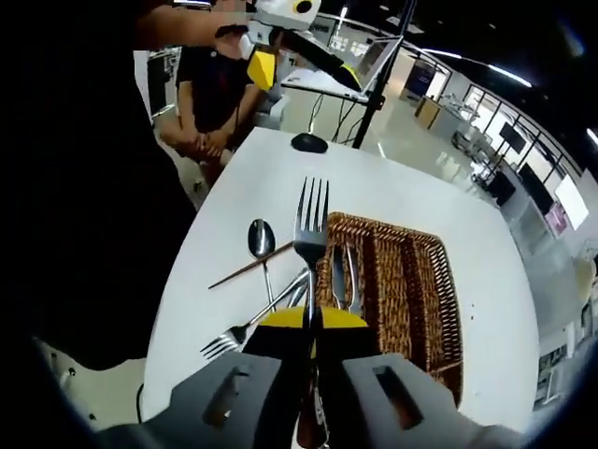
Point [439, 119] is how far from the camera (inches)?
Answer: 140.1 in.
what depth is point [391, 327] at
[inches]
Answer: 10.1 in.
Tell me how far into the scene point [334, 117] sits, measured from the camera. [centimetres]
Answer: 293.8 cm.
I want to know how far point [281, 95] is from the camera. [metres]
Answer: 0.971 m.
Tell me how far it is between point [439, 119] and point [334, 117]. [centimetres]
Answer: 288.5 cm.
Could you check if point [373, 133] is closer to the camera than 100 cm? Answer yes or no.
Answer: No.
